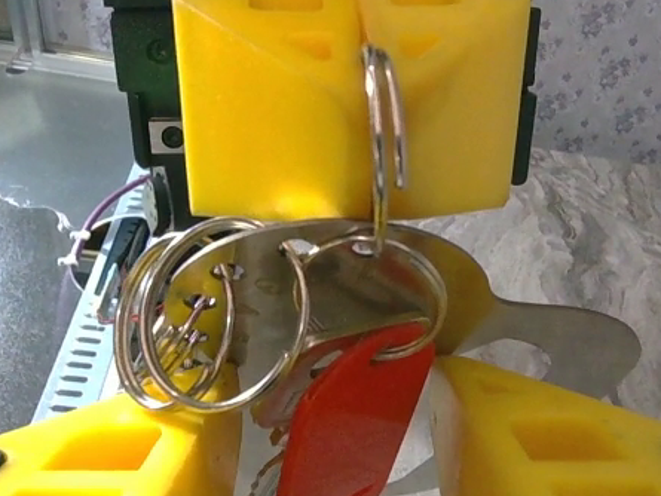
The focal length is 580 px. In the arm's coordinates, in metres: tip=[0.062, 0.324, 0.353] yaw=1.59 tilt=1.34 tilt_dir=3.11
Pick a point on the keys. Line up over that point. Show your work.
Keys: at (358, 397)
Going straight down, the gripper lands at: (336, 388)
Gap right in the image ≈ 0.002 m
Gap up in the image ≈ -0.004 m
Image right, in the arm's axes = (cos(yaw), sin(yaw)) = (cos(1.59), sin(1.59)) = (-0.019, 1.000)
Image up, in the arm's axes = (-sin(yaw), cos(yaw)) = (-1.000, -0.019)
Move = gap right * image right + gap up * image up = 0.002 * (-0.019, 1.000) + (-0.004) * (-1.000, -0.019) = (0.004, 0.002) m
Goal = tip + move = (0.062, 0.324) + (0.004, 0.002) = (0.066, 0.326) m
Length of the move = sqrt(0.004^2 + 0.002^2) = 0.004 m
Already lined up (within 0.02 m)? 0.004 < 0.02, so yes
